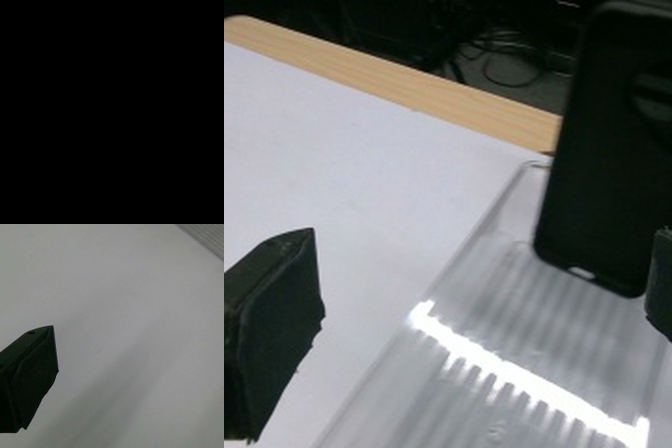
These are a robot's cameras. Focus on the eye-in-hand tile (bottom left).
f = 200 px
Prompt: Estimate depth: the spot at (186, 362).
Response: 203 mm from the camera.

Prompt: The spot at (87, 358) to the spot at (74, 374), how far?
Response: They're about 18 mm apart.

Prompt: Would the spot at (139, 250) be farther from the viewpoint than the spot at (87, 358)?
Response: Yes.

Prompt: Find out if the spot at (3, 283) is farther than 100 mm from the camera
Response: Yes.

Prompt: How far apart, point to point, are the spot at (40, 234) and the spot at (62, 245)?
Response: Around 28 mm.

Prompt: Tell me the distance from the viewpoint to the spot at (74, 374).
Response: Approximately 180 mm.

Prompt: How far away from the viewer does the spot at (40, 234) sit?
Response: 244 mm or so.

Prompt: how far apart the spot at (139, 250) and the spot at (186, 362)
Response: About 157 mm apart.

